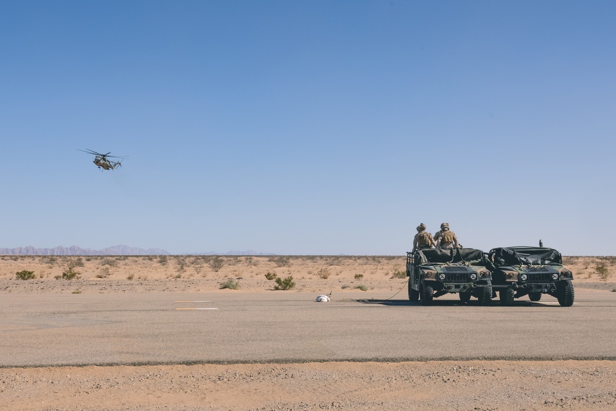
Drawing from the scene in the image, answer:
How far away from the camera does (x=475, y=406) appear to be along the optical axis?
24.5 feet

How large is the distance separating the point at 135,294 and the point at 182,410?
61.8ft

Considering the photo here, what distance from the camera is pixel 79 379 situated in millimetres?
8945

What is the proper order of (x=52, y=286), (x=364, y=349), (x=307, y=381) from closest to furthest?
(x=307, y=381)
(x=364, y=349)
(x=52, y=286)

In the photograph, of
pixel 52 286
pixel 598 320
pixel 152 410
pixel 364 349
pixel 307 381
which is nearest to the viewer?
pixel 152 410

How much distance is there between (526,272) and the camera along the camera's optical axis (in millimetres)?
18891

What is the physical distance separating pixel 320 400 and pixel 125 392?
8.54 feet

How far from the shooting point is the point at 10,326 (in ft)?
46.9

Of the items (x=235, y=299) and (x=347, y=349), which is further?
(x=235, y=299)

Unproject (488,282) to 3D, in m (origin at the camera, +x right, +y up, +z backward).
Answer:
(5.62, -2.39, -19.19)

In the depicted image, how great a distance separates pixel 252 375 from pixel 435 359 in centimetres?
312

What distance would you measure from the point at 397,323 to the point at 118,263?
6892cm

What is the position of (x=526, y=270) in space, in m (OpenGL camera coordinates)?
(6.79, -2.00, -19.12)

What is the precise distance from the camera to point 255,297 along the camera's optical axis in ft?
78.3

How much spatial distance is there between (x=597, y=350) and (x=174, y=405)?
7.62 m

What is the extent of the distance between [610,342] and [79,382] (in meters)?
9.53

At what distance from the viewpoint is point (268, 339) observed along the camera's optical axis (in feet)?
40.0

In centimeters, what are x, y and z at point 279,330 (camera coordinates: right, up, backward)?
(-61, -273, -1349)

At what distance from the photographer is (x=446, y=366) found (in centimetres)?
962

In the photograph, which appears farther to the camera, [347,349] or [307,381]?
[347,349]

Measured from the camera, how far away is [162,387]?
8430 millimetres

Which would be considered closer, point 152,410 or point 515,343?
point 152,410

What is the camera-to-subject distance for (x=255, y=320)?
1549cm
